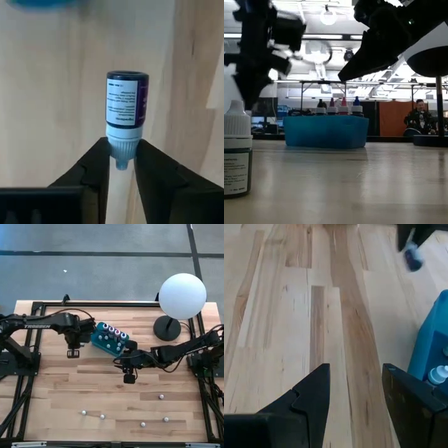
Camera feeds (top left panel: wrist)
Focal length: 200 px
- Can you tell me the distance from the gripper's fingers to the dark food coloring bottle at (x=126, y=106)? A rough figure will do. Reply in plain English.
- The Euclidean distance from the gripper fingertips to the dark food coloring bottle at (x=126, y=106) is 35mm.
